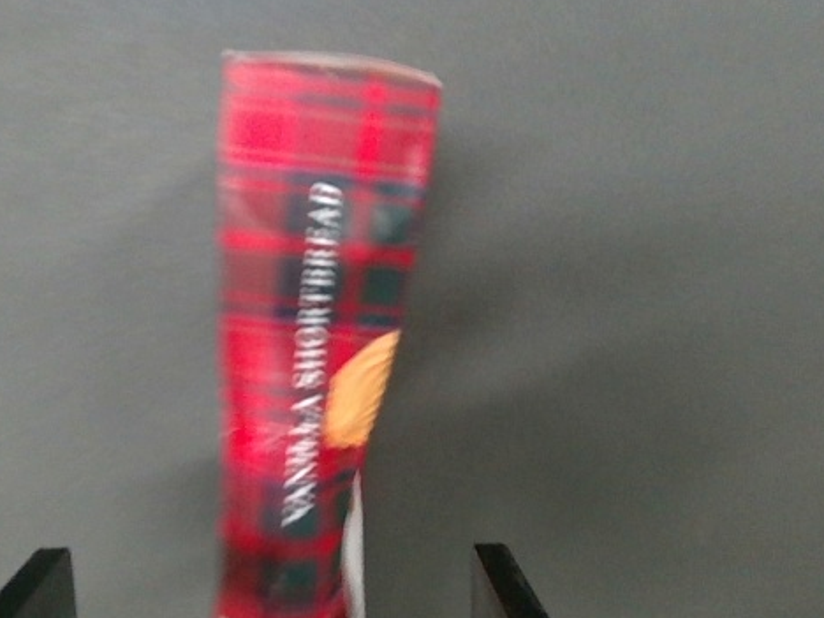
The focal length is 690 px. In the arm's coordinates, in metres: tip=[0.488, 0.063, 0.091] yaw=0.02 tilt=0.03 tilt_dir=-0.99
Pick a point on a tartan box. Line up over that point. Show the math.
Tartan box: at (317, 360)
Going straight down, the gripper lands at: (267, 550)
Error right in the image ~ 0.012 m
Error up in the image ~ 0.050 m
Image right, in the arm's axes = (cos(yaw), sin(yaw)) = (cos(0.02), sin(0.02)) = (1.000, 0.020)
Image up, in the arm's axes = (-sin(yaw), cos(yaw)) = (-0.020, 1.000)
Move = error right * image right + error up * image up = 0.012 * (1.000, 0.020) + 0.050 * (-0.020, 1.000) = (0.011, 0.050) m
New position = tip + move = (0.488, 0.063) + (0.011, 0.050) = (0.499, 0.113) m
Length of the move = sqrt(0.011**2 + 0.050**2) = 0.051 m
Lined up already (within 0.02 m)? 0.051 >= 0.02, so no
